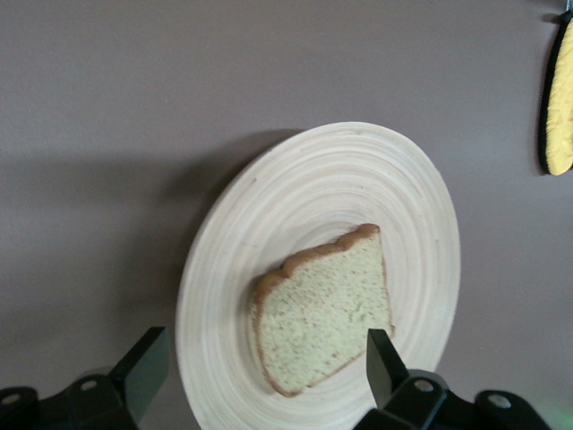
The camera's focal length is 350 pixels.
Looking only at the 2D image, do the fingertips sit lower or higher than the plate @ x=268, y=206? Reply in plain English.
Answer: The fingertips are lower in the 2D image.
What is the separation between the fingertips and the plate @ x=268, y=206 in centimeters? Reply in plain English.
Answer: That's about 11.9 centimeters.
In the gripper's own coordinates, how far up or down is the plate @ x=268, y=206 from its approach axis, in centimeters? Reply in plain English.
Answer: The up/down offset of the plate @ x=268, y=206 from the tool axis, in gripper coordinates, is 6.3 centimeters up.
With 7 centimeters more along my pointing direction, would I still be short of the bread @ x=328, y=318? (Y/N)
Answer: Y
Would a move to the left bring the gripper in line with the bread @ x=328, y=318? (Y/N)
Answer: N
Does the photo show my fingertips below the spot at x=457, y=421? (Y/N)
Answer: N.
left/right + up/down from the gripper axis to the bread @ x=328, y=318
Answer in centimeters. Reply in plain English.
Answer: It's 4.3 centimeters right and 3.4 centimeters down in the gripper's frame.
